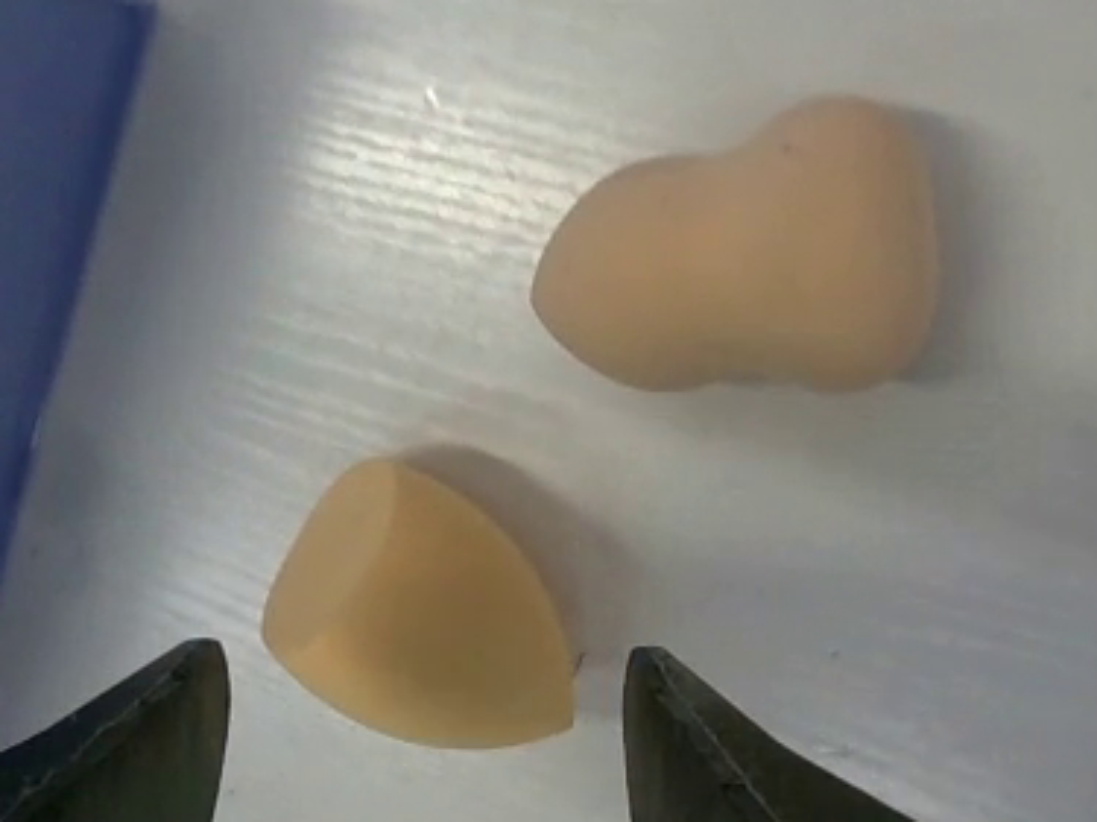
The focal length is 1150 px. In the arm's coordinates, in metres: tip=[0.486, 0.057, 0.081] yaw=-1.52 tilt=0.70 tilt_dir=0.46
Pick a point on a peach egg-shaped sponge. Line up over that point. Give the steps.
Peach egg-shaped sponge: pixel (411, 612)
Where the gripper would land: (487, 608)
Gap right in the picture ≈ -0.011 m
Gap up in the picture ≈ 0.001 m
Picture right, in the arm's axes = (cos(yaw), sin(yaw)) = (cos(-1.52), sin(-1.52)) = (0.051, -0.999)
Picture up, in the arm's axes = (-sin(yaw), cos(yaw)) = (0.999, 0.051)
Move = gap right × picture right + gap up × picture up = -0.011 × (0.051, -0.999) + 0.001 × (0.999, 0.051) = (0.000, 0.011) m
Target = tip + move = (0.486, 0.057) + (0.000, 0.011) = (0.486, 0.068) m
Distance to move = √(0.000² + 0.011²) = 0.011 m
Lined up before moving (within 0.02 m)? 0.011 < 0.02, so yes
